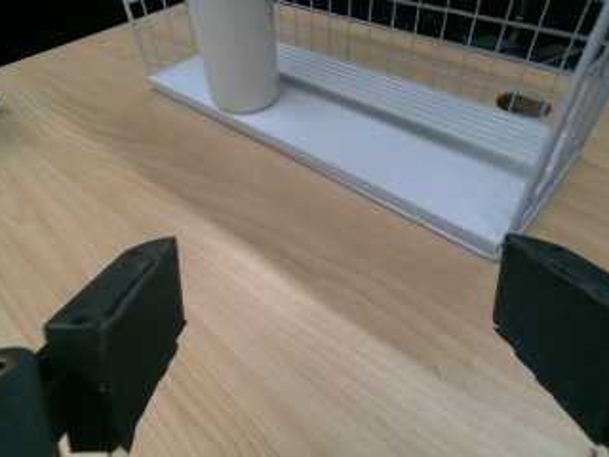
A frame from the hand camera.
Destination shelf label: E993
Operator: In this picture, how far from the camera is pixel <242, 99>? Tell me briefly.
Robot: Approximately 36.4 cm.
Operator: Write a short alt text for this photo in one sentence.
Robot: An open black gripper hovers over a wood-grain table near a white wire rack holding a pale cylindrical object.
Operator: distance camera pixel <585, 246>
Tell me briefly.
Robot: Around 27.7 cm.
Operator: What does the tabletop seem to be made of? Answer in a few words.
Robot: Light wood or wood-look laminate
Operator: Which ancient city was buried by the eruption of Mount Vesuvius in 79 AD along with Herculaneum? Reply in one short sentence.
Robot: Pompeii was buried along with Herculaneum.
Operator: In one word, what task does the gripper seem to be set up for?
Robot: Grasping
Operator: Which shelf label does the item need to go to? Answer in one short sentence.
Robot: It should go to the shelf labelled E993.
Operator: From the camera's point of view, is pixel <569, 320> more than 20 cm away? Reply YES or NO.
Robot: NO
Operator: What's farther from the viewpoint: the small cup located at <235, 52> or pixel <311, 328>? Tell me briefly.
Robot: The more distant is the small cup located at <235, 52>.
